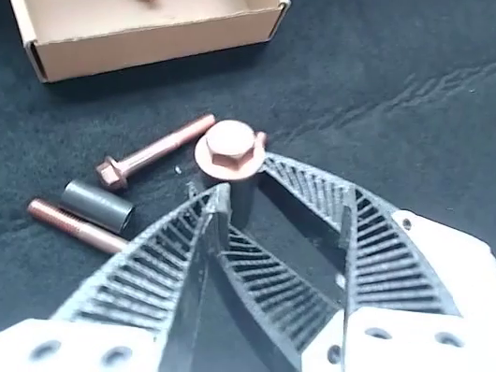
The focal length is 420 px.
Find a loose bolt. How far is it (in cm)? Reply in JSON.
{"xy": [156, 151], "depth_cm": 23.5}
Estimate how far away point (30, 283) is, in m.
0.20
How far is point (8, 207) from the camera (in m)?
0.21
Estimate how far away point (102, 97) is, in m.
0.25
